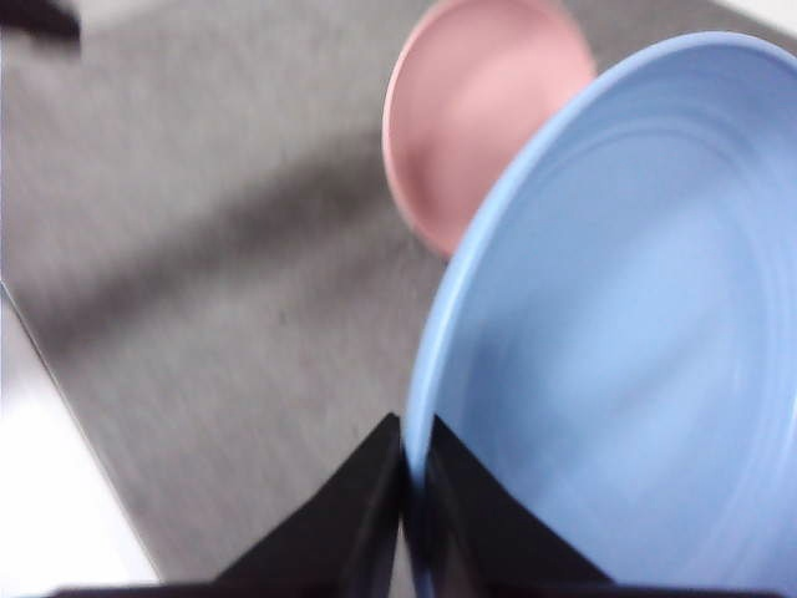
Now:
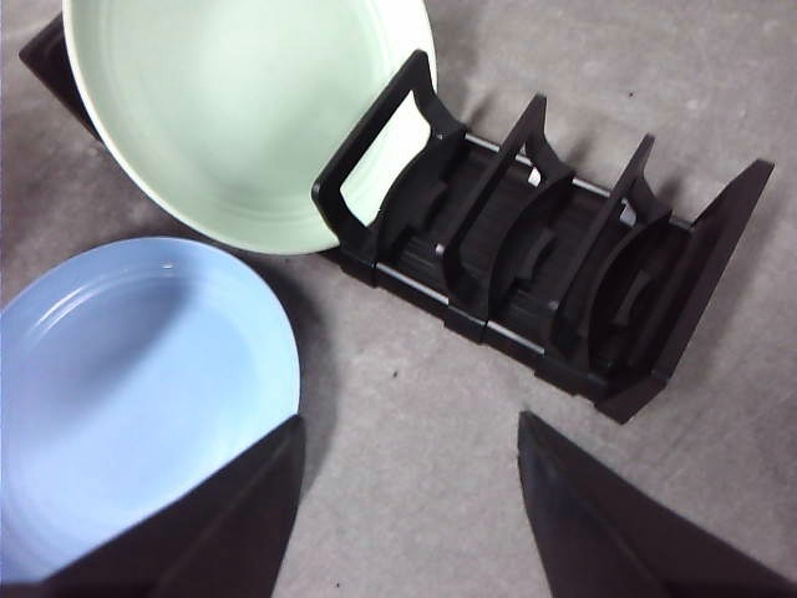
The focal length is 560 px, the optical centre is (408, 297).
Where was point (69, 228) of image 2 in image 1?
[387, 308]
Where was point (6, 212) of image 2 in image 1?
[334, 277]
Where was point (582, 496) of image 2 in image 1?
on the gripper
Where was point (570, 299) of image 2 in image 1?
out of view
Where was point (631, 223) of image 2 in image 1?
out of view
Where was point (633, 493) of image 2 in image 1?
on the gripper
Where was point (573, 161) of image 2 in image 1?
out of view
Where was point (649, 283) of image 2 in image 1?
out of view
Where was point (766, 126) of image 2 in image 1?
out of view
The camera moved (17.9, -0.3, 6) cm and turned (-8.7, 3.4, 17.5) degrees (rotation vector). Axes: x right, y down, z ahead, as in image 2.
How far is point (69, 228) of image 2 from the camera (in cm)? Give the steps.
Same point in image 1: (387, 308)
Lens distortion: small
Corrected for the turn = (387, 308) rotated by (8.7, -3.4, -17.5) degrees = (345, 235)
Disparity in x = 345 - 69 = 276 px
Pixels from centre = 345 - 408 = -63 px
Depth = (focal length * move right - pixels from centre * move ahead) / disparity = (560 * 17.9 - (-63) * 6) / 276 = (10024 - (-378)) / 276 = 10402 / 276 = 37.7 cm
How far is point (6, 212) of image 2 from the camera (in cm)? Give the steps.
Same point in image 1: (334, 277)
Lens distortion: small
Corrected for the turn = (334, 277) rotated by (8.7, -3.4, -17.5) degrees = (283, 221)
Disparity in x = 283 - 6 = 277 px
Pixels from centre = 283 - 408 = -125 px
Depth = (focal length * move right - pixels from centre * move ahead) / disparity = (560 * 17.9 - (-125) * 6) / 277 = (10024 - (-750)) / 277 = 10774 / 277 = 38.9 cm
